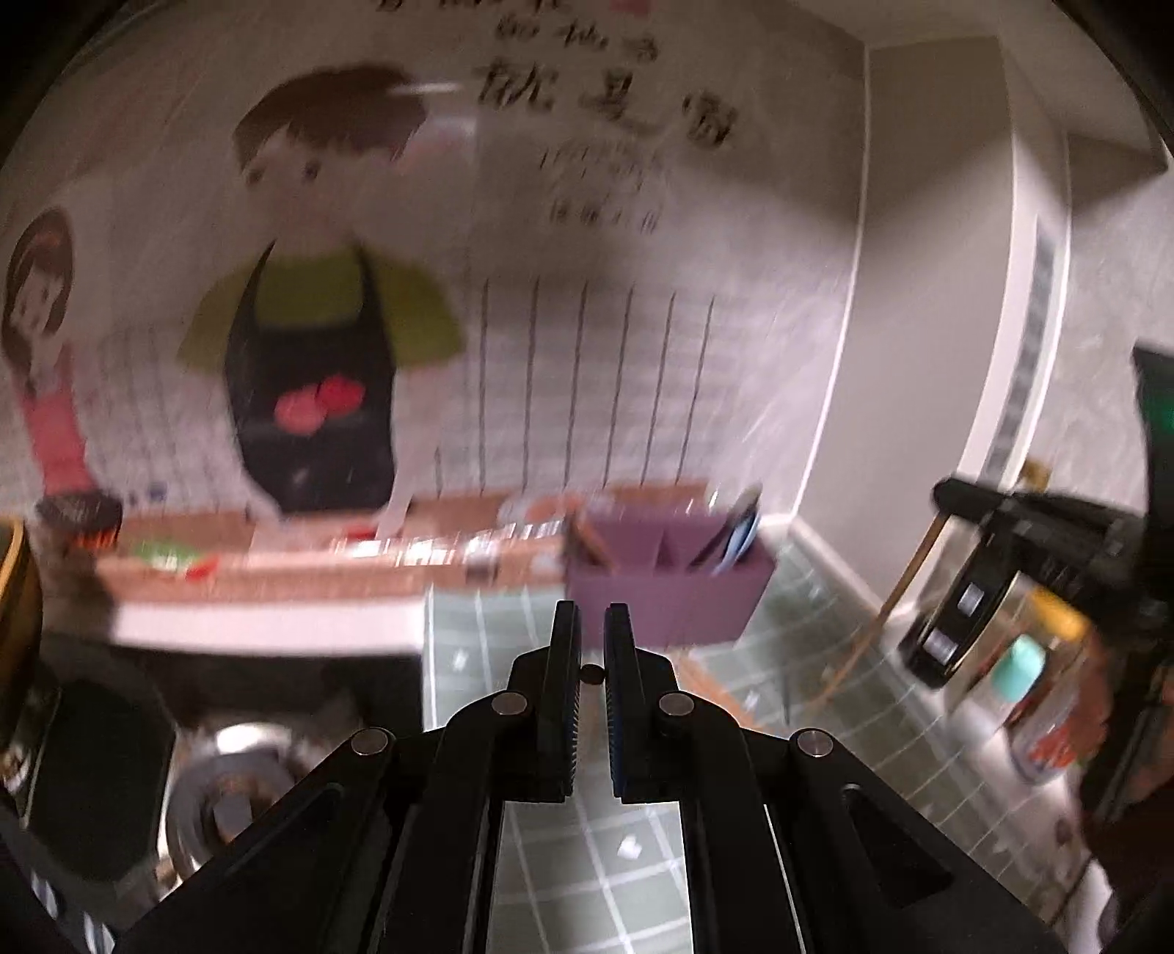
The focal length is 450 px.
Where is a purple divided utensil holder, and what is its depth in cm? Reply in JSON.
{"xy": [679, 604], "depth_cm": 38.4}
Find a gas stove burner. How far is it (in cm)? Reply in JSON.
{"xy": [254, 773], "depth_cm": 20.9}
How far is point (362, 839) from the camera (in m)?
0.044
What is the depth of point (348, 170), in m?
0.240
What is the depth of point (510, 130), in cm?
25.9
